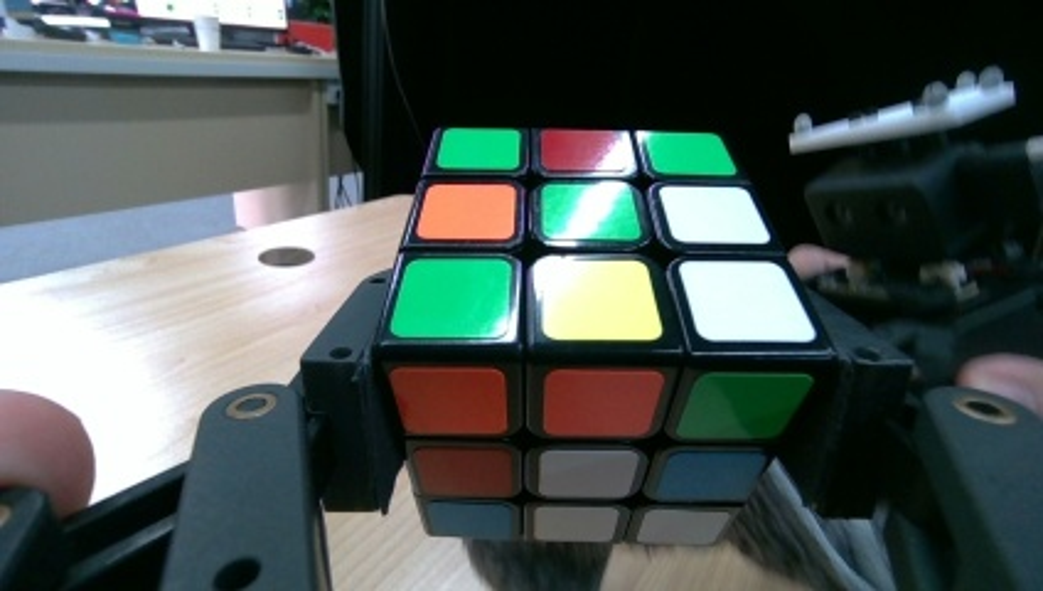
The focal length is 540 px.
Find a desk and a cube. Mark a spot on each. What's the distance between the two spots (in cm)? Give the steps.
Desk: pixel (148, 112), depth ≈ 140.7 cm
Cube: pixel (596, 370), depth ≈ 7.1 cm
Gap in the image plane ≈ 111.7 cm
Depth gap = 140.7 − 7.1 = 133.6 cm
Total distance = √(gap in the image plane² + depth gap²) = √(111.7² + 133.6²) = 174.1 cm
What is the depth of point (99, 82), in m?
1.299
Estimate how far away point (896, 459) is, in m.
0.068
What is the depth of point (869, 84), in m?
0.888
